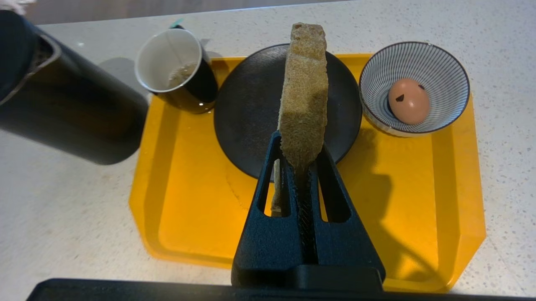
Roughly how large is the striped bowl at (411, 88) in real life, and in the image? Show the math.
Physical size ≈ 11.9 cm
Edges: (361, 99), (467, 76)
Size in pixels = √((467 − 361)² + (99 − 76)²) = 108 px
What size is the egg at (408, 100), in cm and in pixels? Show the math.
Physical size ≈ 5.8 cm
Edges: (400, 79), (417, 123)
Size in pixels = √((417 − 400)² + (123 − 79)²) = 47 px
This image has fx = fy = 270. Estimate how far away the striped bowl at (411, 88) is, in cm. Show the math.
Depth = focal length × physical size / size in pixels = 270 × 11.9 / 108 = 29.8 cm
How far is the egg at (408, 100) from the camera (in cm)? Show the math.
Depth = focal length × physical size / size in pixels = 270 × 5.8 / 47 = 33.3 cm
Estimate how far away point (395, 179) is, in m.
0.340
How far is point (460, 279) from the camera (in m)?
0.301
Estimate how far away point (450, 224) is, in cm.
30.2
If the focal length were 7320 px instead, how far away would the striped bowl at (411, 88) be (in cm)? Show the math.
Depth = focal length × physical size / size in pixels = 7320 × 11.9 / 108 = 806.6 cm
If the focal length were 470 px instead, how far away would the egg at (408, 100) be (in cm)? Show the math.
Depth = focal length × physical size / size in pixels = 470 × 5.8 / 47 = 58.0 cm
